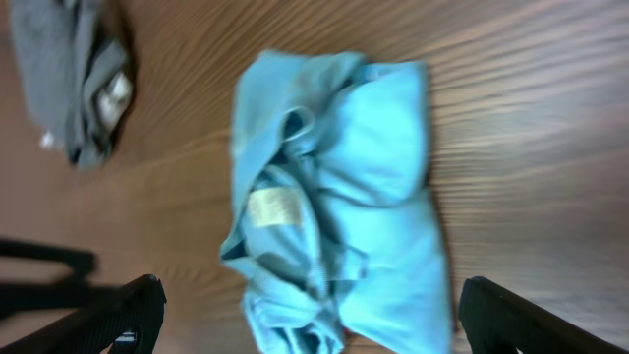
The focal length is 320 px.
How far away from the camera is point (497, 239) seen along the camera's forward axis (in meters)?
0.197

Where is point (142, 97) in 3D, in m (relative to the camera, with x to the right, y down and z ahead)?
(-0.248, -0.114, 0.463)

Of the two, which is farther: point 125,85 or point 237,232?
point 125,85

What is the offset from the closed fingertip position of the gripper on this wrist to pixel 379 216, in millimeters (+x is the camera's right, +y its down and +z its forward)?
(45, -8, 115)

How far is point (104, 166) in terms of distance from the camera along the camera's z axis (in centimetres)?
58.5

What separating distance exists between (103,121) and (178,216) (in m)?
0.195

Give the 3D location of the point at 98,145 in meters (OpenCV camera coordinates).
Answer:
(-0.341, -0.049, 0.506)

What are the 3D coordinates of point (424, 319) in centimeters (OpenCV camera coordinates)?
(7.5, 9.6, 21.3)

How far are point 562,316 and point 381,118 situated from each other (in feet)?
0.511

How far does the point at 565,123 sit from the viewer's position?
17.1 cm

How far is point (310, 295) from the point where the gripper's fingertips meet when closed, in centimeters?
13.6

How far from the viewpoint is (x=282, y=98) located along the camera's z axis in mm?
204

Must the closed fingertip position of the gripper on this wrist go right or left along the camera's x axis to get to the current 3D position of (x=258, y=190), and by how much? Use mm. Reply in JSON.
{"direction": "left", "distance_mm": 37}

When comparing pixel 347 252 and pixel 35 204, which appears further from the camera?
pixel 35 204

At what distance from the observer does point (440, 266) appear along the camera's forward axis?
0.691 ft

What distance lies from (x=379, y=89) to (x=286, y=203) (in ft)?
0.321

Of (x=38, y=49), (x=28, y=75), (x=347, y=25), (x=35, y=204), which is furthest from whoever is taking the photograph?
(x=35, y=204)

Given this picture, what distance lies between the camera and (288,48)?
28.4 centimetres

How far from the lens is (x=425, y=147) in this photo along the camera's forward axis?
0.204 metres

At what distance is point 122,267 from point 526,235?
2.085 feet

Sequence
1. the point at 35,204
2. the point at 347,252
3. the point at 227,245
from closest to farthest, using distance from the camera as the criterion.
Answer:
the point at 347,252 → the point at 227,245 → the point at 35,204

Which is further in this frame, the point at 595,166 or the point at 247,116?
the point at 247,116

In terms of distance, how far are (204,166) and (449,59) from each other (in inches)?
11.38

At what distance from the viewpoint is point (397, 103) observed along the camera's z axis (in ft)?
0.678

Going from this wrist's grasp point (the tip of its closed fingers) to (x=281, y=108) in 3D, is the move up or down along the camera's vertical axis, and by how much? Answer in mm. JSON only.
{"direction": "up", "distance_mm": 76}

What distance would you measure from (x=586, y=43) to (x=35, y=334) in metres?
0.239

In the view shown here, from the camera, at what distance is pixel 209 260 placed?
15.71 inches
